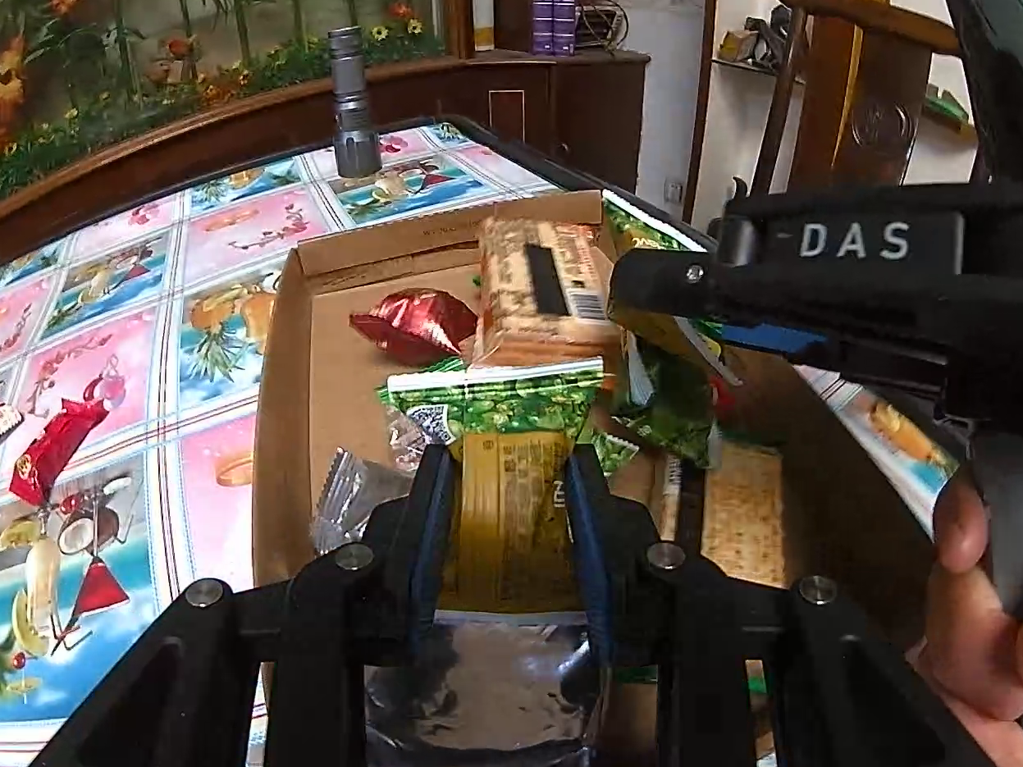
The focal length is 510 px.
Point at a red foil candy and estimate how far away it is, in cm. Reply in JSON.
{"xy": [418, 328], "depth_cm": 21.8}
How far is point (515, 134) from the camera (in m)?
1.409
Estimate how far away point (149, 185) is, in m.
0.948
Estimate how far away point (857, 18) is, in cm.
52.2
